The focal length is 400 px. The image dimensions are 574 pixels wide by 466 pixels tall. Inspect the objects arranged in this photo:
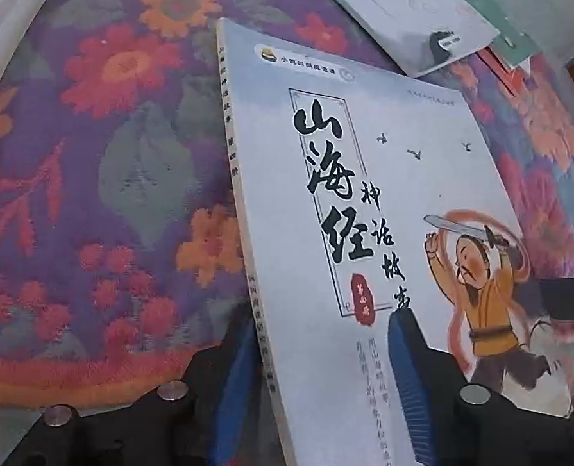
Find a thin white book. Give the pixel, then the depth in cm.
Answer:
[358, 187], 15.4 cm

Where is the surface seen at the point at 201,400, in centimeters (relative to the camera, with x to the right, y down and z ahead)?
(-1.9, 3.6, 7.9)

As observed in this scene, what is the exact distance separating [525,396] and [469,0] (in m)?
0.358

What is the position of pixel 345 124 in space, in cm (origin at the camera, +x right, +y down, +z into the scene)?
(2.5, -4.7, 16.5)

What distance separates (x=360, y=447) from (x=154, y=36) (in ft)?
0.551

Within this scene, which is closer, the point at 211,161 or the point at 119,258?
the point at 119,258

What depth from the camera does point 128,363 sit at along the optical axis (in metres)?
0.097

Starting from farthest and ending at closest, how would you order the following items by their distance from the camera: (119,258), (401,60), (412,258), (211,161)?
(401,60)
(412,258)
(211,161)
(119,258)

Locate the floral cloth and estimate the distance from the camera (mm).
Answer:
(88, 173), 109 mm

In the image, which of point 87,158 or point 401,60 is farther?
point 401,60

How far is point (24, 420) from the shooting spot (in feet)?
0.252

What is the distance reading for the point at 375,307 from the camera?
13.5 cm

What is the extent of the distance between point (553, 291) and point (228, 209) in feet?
0.612

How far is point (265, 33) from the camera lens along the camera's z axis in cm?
17.1

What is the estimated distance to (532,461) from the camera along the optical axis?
5.9 centimetres

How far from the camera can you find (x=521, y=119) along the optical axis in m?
0.275

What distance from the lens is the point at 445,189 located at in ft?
0.596

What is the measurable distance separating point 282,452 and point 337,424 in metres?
0.019

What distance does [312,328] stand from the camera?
0.121 m
